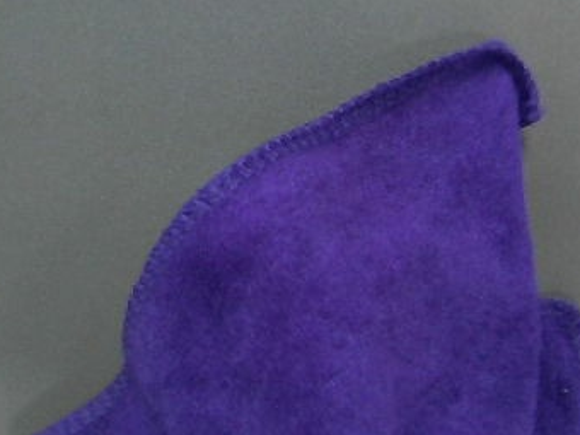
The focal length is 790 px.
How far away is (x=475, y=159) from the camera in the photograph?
0.218m

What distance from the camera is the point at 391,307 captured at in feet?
0.678

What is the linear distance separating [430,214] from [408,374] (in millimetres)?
43

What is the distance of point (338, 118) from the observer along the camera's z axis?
21.9 cm

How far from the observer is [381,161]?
0.710ft

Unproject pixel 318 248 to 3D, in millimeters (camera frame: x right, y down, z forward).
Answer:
(7, 8, 209)

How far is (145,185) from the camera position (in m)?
0.220

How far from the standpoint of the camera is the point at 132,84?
0.717 feet

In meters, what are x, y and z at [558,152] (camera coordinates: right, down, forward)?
(0.076, -0.018, 0.228)

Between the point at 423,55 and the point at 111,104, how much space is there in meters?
0.089

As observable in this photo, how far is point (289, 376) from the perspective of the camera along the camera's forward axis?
199mm

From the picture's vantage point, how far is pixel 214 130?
8.69 inches

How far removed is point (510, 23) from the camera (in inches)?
8.90

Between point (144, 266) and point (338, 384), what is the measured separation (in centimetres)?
6.3

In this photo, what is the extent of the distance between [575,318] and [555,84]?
6.6cm

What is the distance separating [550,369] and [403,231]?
5.7cm

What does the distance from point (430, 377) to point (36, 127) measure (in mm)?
126

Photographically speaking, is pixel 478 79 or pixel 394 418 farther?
pixel 478 79

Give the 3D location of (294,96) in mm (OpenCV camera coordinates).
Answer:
(1, -34, 222)

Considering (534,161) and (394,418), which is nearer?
(394,418)

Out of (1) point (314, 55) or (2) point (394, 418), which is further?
(1) point (314, 55)
